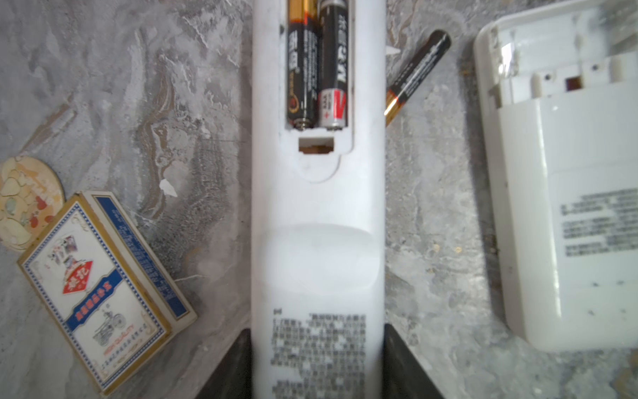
Between the table at (94, 78) and the slim remote at (315, 243), how far is it (mm)?
Answer: 171 millimeters
Need depth of the table at (94, 78) from the camera. (in mm)
Answer: 144 millimeters
i need the depth for the slim remote at (315, 243)
(in mm)
Answer: 80 millimeters
Find the distance between the point at (112, 309) and the point at (502, 347). (in mm)
Answer: 194 millimeters
